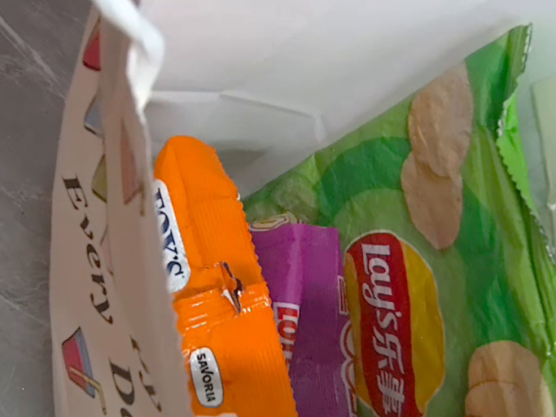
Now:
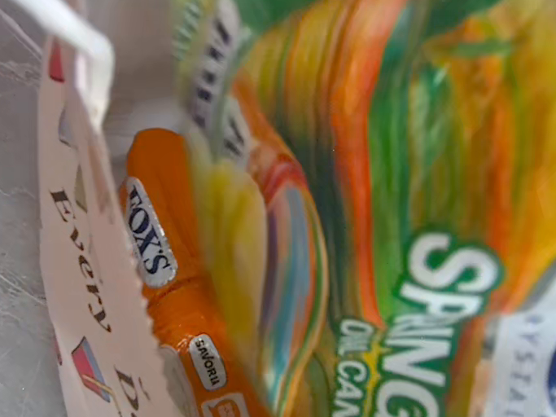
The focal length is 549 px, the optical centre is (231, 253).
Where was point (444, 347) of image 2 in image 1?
moved
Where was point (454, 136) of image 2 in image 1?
moved
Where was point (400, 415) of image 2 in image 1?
moved
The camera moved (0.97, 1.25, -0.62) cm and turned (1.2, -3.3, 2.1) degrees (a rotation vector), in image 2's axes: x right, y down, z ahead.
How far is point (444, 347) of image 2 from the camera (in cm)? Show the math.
Same point in image 1: it moved, so can't triangulate
Depth by eye ≈ 8.0 cm
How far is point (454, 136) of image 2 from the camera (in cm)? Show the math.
Same point in image 1: it moved, so can't triangulate
Depth by eye ≈ 7.0 cm
